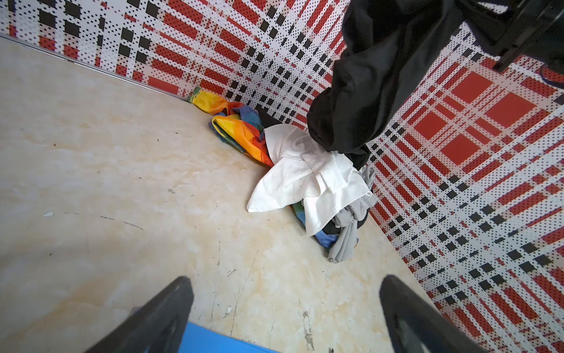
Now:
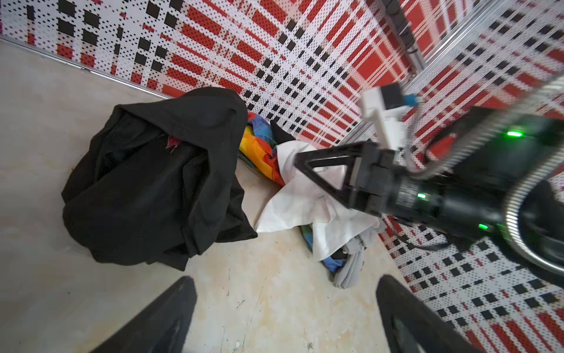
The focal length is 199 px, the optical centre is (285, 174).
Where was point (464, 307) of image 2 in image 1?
[463, 280]
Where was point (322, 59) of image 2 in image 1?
[305, 46]
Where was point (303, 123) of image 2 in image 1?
[292, 113]
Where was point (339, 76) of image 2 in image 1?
[323, 63]
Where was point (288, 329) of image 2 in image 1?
[282, 297]
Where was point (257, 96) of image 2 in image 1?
[244, 87]
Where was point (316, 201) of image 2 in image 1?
[306, 178]
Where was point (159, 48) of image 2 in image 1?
[142, 38]
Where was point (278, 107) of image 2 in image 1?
[265, 97]
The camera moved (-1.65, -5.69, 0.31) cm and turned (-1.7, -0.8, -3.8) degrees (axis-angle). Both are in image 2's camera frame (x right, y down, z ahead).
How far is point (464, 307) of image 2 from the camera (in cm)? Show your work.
Same point in image 1: (463, 280)
Lens distortion: small, but non-square pixels can throw off triangulation
Estimated depth ~ 59.0 cm
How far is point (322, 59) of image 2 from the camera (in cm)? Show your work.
Same point in image 1: (305, 46)
Lens distortion: small, but non-square pixels can throw off triangulation
Estimated depth ~ 58.5 cm
